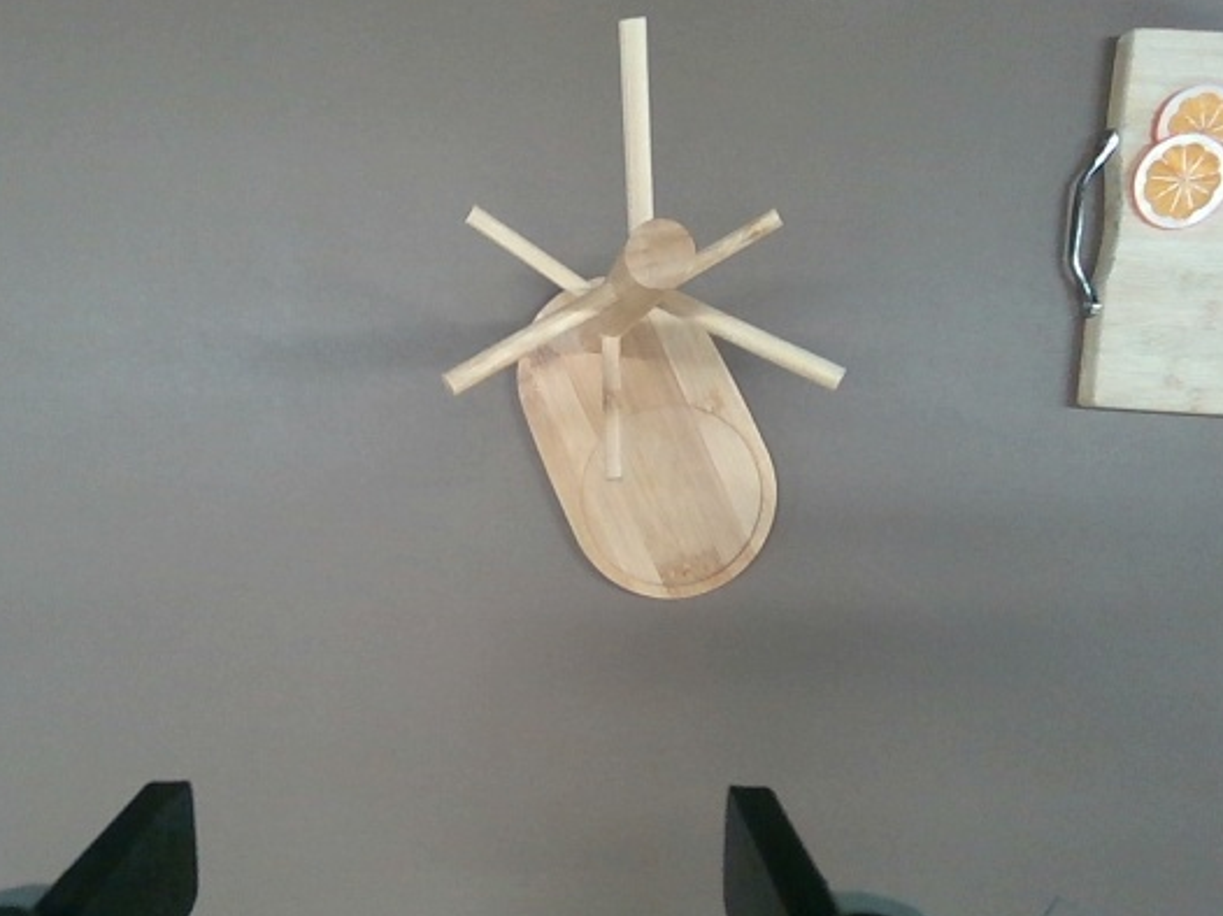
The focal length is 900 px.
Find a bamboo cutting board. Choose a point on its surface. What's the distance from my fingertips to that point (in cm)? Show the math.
Where the fingertips would meet: at (459, 839), depth ≈ 16.4 cm
Bamboo cutting board: at (1170, 326), depth ≈ 57.8 cm
Forward = object depth - fingertip depth = 57.8 - 16.4 = 41.4 cm
Right of the fingertips ≈ 43.4 cm
Down from the fingertips ≈ -17.3 cm
Total distance = sqrt(forward^2 + right^2 + down^2) = sqrt(41.4^2 + 43.4^2 + (-17.3)^2) = 62.4 cm
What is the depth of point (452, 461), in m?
0.60
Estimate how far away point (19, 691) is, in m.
0.62
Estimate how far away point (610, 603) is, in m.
0.61
